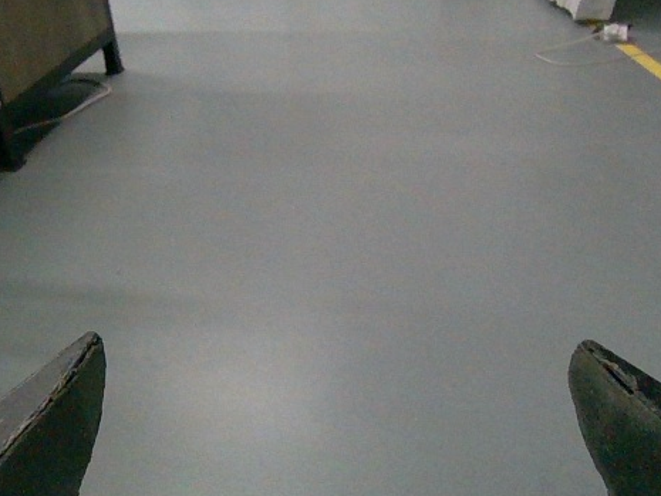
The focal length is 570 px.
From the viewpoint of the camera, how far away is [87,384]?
0.087m

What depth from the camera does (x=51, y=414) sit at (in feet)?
0.251

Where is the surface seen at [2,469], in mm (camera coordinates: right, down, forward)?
(-40, 27, 67)

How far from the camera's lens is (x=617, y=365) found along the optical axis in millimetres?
93

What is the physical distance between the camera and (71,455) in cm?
8.4

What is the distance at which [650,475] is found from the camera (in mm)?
84

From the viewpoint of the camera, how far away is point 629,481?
89mm

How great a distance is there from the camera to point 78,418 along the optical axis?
0.278ft

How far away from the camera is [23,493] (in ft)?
0.235

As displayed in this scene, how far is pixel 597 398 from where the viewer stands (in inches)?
3.72
